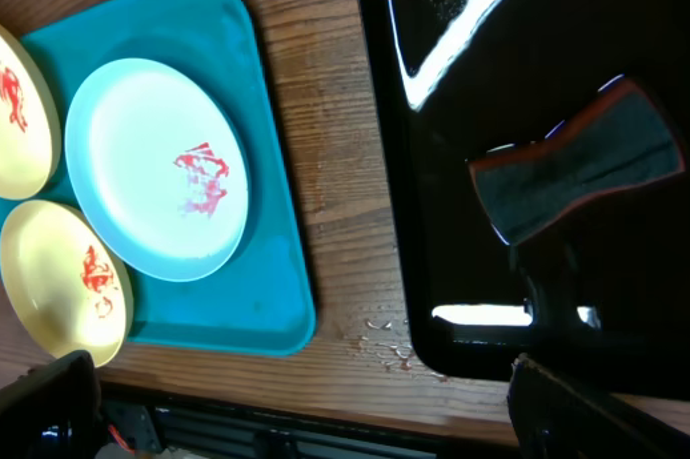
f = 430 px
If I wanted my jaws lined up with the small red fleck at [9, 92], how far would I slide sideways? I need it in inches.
left 10.8
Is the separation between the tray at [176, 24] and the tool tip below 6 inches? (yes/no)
No.
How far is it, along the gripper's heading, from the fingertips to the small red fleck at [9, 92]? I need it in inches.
13.4
